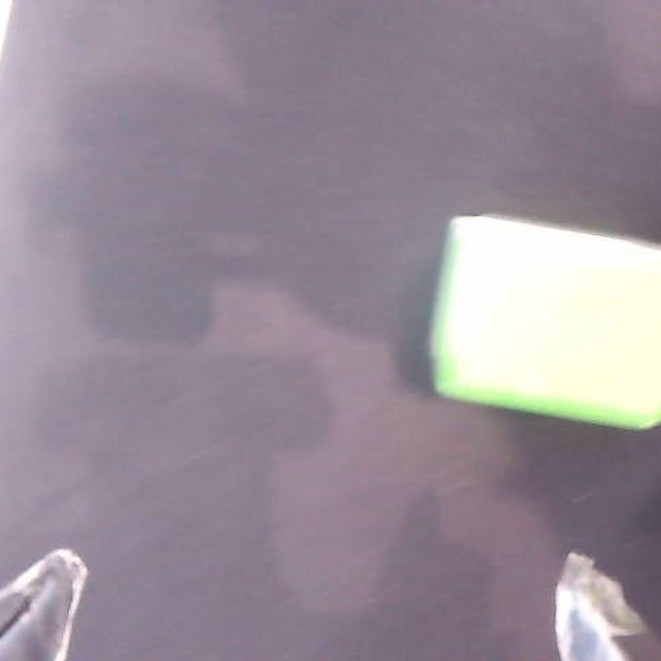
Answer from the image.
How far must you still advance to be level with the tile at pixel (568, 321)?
Roughly 44 millimetres.
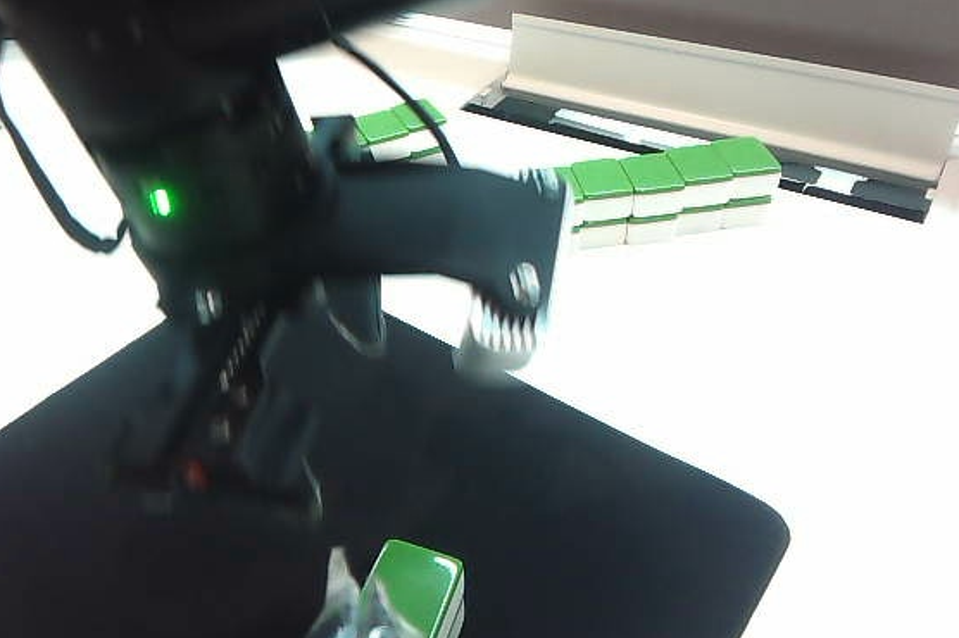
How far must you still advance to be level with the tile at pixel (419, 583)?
Roughly 133 millimetres.
